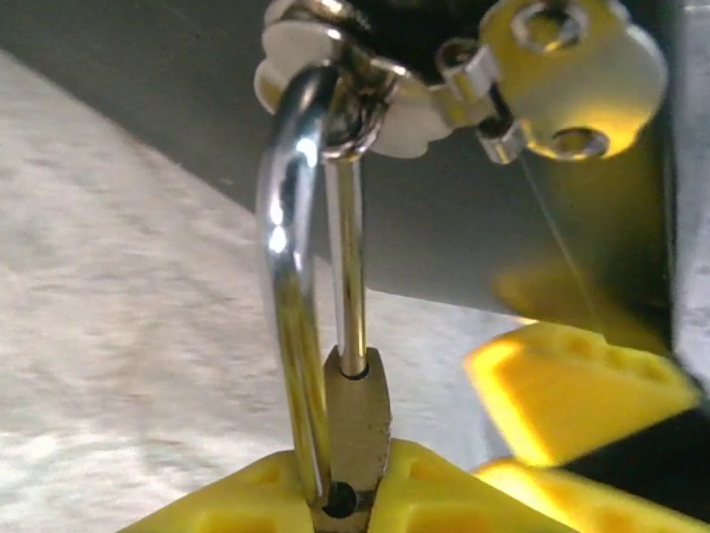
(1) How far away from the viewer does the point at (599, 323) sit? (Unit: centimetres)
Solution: 13.4 cm
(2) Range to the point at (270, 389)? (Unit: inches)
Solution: 6.5 in
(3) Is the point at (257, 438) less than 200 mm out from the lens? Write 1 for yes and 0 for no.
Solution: 1
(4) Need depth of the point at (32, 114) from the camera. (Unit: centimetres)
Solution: 9.5 cm
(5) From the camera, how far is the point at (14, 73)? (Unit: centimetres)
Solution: 9.1 cm
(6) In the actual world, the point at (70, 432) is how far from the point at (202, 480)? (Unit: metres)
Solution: 0.047 m
